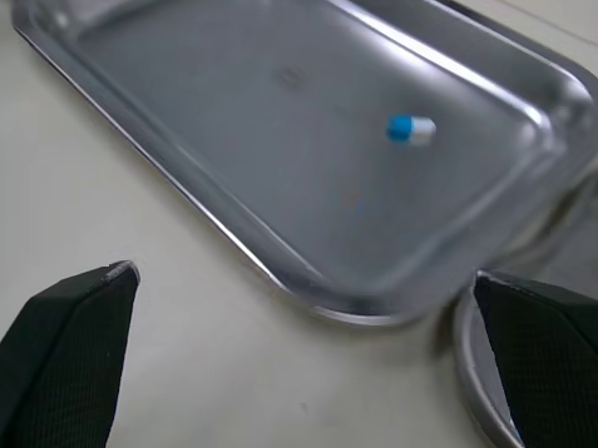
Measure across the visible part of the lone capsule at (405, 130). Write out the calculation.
Real span ≈ 2.6 cm
Edge pixels: (386, 130), (435, 130)
Apparent span = 435 - 386 = 49 px
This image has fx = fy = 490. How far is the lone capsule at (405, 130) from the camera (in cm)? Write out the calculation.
Depth = focal length * real span / apparent span = 490 * 2.6 / 49 = 26.0 cm
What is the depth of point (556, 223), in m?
0.209
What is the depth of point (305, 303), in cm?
18.2
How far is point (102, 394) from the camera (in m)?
0.079
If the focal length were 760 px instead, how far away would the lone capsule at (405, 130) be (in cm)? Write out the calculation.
Depth = focal length * real span / apparent span = 760 * 2.6 / 49 = 40.3 cm
